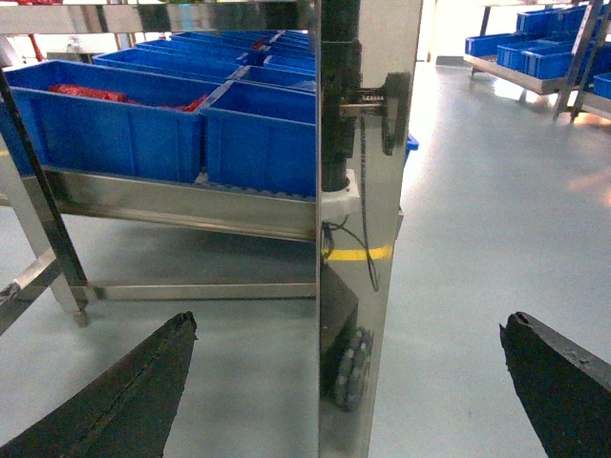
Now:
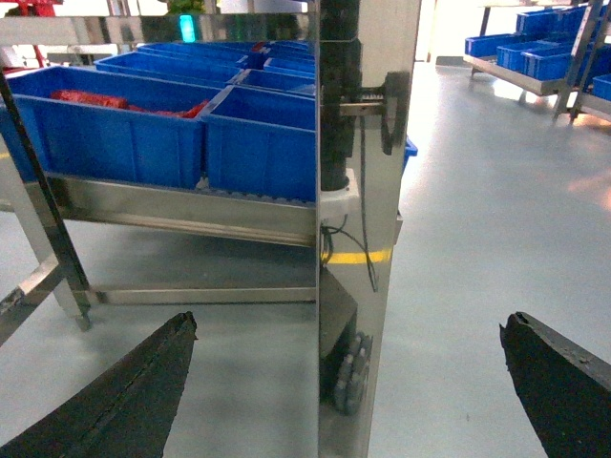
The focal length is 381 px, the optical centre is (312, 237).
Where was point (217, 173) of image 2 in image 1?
[216, 167]
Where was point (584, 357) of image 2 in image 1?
on the gripper
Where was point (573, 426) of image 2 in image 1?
on the gripper
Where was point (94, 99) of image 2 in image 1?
[93, 93]
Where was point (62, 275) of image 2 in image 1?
[59, 270]
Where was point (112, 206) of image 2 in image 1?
[110, 201]
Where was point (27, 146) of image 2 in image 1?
[24, 138]
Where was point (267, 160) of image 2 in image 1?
[267, 155]
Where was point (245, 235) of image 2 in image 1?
[245, 230]
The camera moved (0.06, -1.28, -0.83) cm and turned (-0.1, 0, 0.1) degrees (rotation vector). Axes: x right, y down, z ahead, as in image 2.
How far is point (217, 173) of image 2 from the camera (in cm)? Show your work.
In image 1: (216, 167)
Lens distortion: small
Corrected for the turn = (216, 167) rotated by (0.1, 0, -0.1) degrees = (216, 166)
Shift in y = 166 - 173 = -7 px, too small to triangulate
Depth by eye ≈ 87.5 cm
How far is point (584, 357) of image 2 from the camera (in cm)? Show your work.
In image 1: it moves with the camera, so can't triangulate
Depth by eye ≈ 8.0 cm
